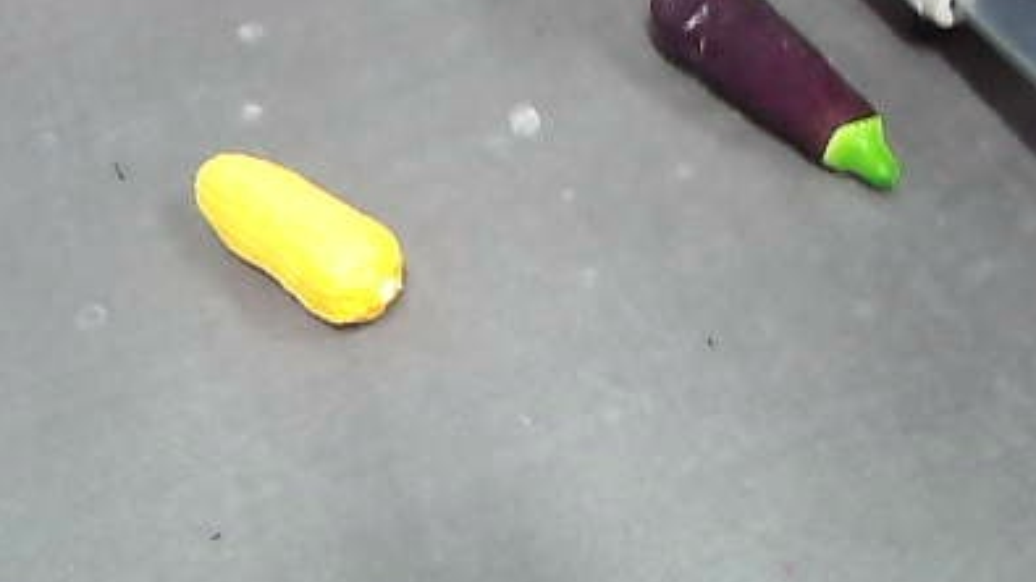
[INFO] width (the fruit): 4.5 cm
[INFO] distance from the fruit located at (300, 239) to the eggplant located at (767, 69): 22.6 cm
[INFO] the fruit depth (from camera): 51.4 cm
